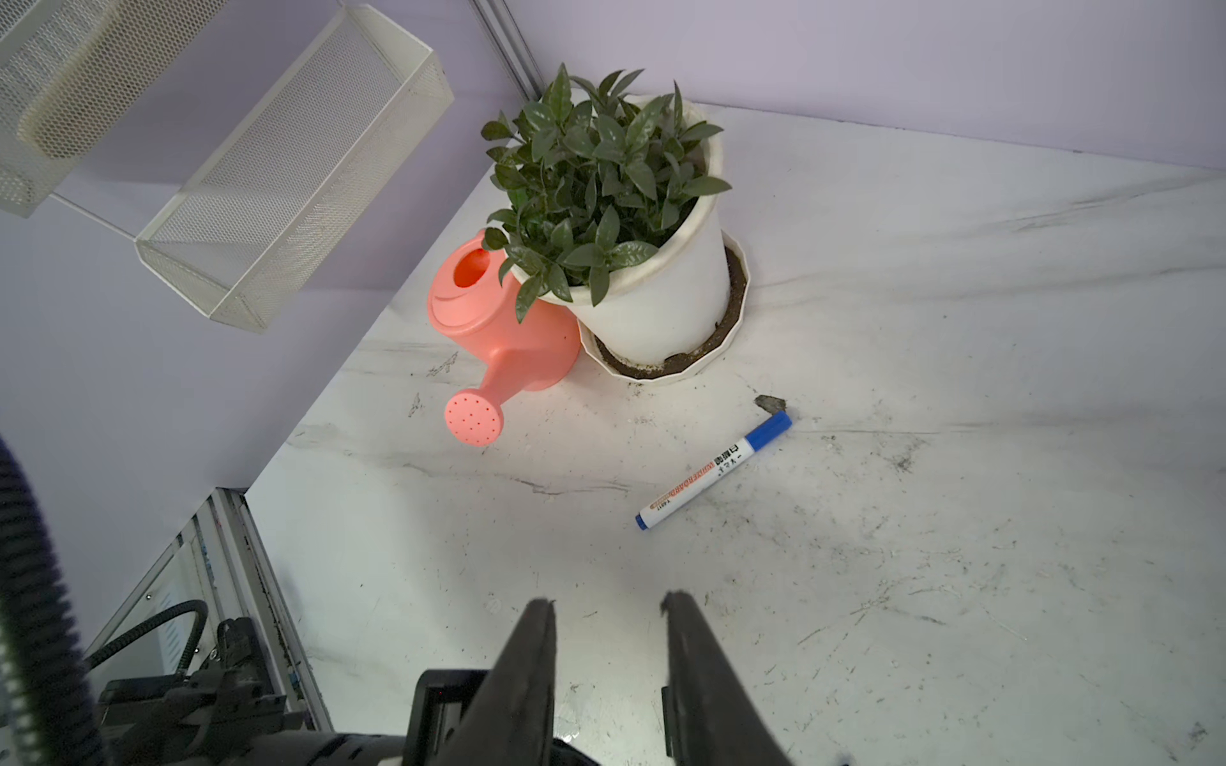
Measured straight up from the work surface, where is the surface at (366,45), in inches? The surface at (366,45) is 7.5 in above the work surface.
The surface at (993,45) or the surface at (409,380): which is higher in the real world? The one that's higher is the surface at (993,45).
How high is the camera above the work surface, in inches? The lens's height over the work surface is 13.3 in.
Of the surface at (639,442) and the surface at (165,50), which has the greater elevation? Of the surface at (639,442) and the surface at (165,50), the surface at (165,50) is higher.
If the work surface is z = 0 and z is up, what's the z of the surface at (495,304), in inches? Relative to the work surface, the height of the surface at (495,304) is 4.6 in.
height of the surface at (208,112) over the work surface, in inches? Relative to the work surface, the height of the surface at (208,112) is 9.5 in.
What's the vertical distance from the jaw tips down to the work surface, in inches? To bring its tips level with the work surface, the hand must descend 9.5 in.
